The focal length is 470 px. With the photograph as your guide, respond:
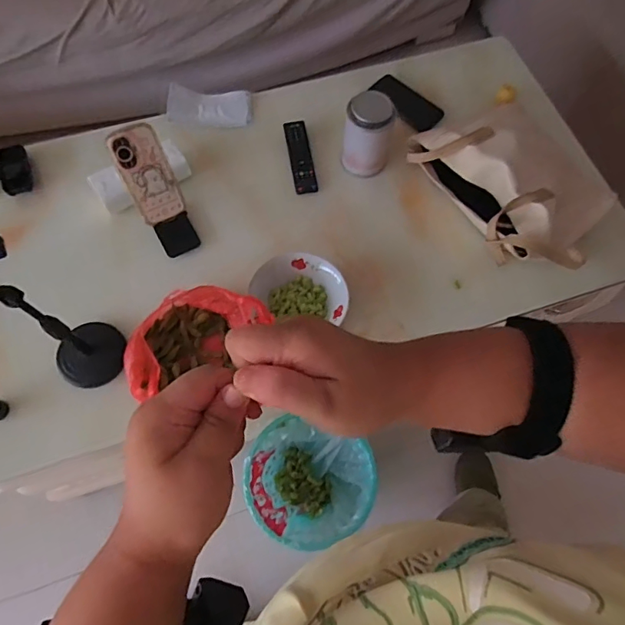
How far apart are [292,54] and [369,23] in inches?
9.83

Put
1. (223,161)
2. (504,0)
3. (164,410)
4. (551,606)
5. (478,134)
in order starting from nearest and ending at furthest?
(551,606)
(164,410)
(478,134)
(223,161)
(504,0)

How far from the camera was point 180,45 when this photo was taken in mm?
1356

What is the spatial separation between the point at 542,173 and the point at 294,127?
48.6 cm

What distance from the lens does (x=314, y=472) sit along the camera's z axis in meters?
1.108

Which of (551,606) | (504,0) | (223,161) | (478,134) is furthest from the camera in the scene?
(504,0)

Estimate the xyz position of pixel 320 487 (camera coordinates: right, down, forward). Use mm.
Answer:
(19, 408, 1109)

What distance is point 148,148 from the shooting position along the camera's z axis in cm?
77.8

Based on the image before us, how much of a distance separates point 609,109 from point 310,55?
92.6 cm

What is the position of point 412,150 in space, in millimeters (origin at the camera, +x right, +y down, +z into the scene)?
(193, -311, 915)

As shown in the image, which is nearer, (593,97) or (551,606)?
(551,606)

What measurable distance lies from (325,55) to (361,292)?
38.05 inches

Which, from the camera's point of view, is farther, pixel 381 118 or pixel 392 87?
pixel 392 87

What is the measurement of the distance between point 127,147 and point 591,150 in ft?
4.906

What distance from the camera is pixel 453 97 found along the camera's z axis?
100.7cm

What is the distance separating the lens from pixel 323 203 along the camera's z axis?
934 mm

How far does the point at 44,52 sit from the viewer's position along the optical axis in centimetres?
128.9

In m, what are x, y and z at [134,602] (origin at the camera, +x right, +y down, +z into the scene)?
(-0.086, 0.140, 0.229)

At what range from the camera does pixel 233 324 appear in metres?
0.793

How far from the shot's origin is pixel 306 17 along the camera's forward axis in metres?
1.393

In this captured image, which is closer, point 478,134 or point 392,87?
point 478,134

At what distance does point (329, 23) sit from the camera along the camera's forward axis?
4.661ft

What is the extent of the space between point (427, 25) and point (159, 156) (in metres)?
1.141
